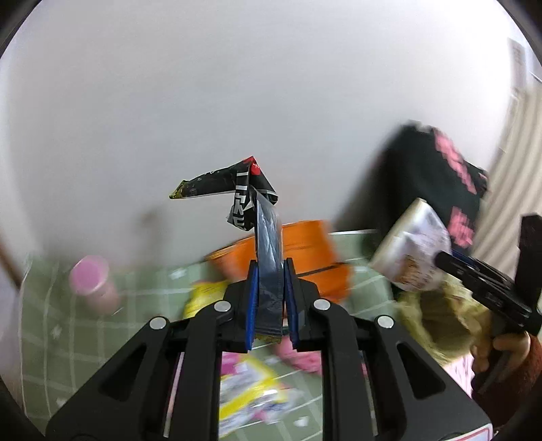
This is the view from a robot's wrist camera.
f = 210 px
Under 9 centimeters from the camera, the pink cup at 93,283?
Answer: No.
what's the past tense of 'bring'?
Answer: the past tense of 'bring' is 'brought'.
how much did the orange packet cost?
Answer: i can't tell its price from a photo.
In this picture, how far from the camera is the spot at pixel 320,223 (centimeters)? A rough figure will do.
Answer: 32 centimeters.
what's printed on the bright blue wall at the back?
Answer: the wall isn't bright blue, it's a plain whitish grey with nothing printed on it.
distance camera the yellow packet at 203,299
Answer in centimeters. A rough figure will do.
Answer: 25 centimeters.
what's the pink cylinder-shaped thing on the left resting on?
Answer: the green flowered cloth
distance from camera to the orange bag at 305,251 (centimeters)? A rough figure will do.
Answer: 30 centimeters.
